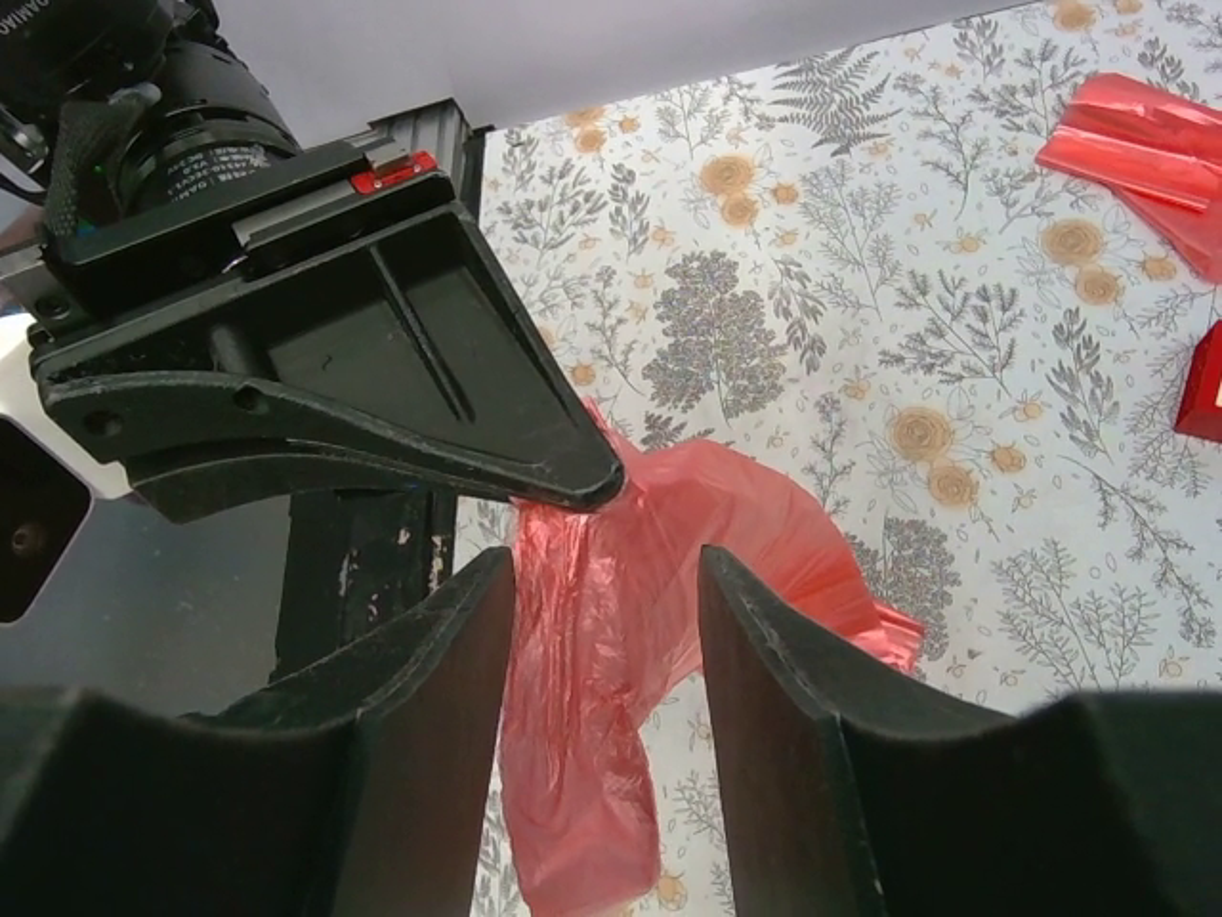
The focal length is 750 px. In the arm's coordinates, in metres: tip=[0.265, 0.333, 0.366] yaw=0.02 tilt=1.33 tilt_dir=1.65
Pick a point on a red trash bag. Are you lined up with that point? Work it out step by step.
Red trash bag: pixel (604, 631)
Going straight down, the gripper lands at: (613, 574)
Gap right in the image ~ -0.003 m
Gap up in the image ~ -0.012 m
Image right, in the arm's axes = (cos(yaw), sin(yaw)) = (cos(0.02), sin(0.02)) = (1.000, 0.020)
Image up, in the arm's axes = (-sin(yaw), cos(yaw)) = (-0.020, 1.000)
Move = gap right * image right + gap up * image up = -0.003 * (1.000, 0.020) + (-0.012) * (-0.020, 1.000) = (-0.003, -0.012) m
Goal = tip + move = (0.265, 0.333) + (-0.003, -0.012) = (0.262, 0.321) m
Length of the move = sqrt((-0.003)**2 + (-0.012)**2) = 0.012 m
Lined up (within 0.02 m)? 0.012 < 0.02, so yes
